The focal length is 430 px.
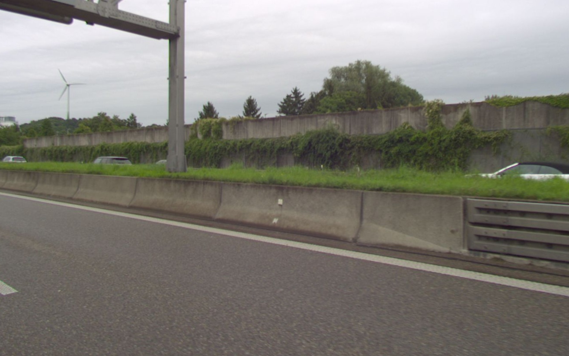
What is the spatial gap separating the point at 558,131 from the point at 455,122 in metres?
7.26

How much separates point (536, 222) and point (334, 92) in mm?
66345

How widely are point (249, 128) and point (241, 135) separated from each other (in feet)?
4.62

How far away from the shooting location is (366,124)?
40.2 meters

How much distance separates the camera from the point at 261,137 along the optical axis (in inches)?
1936

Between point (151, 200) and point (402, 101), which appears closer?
point (151, 200)

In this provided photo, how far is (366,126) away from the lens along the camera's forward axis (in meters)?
40.3

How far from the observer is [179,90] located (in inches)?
530

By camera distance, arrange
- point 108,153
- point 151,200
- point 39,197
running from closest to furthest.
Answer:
point 151,200 → point 39,197 → point 108,153

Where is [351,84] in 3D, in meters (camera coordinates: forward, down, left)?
(71.09, -15.25, -11.19)

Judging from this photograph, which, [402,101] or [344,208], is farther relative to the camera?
[402,101]

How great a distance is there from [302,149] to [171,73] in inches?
1192

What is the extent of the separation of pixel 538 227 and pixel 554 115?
112 feet

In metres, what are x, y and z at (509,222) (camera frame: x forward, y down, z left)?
(2.69, 0.26, -1.39)

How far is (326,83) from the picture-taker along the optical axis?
74.7m

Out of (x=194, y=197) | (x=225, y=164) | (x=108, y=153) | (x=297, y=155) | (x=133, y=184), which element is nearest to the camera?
(x=194, y=197)

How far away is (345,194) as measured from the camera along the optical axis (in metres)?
7.24

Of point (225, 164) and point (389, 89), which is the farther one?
point (389, 89)

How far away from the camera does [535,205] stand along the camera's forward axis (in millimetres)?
2557

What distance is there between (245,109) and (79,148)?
3201 cm

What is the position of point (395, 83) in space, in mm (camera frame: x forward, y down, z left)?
(59220, -12759, -15394)

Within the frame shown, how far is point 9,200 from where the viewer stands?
14356mm

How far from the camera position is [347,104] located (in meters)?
62.7
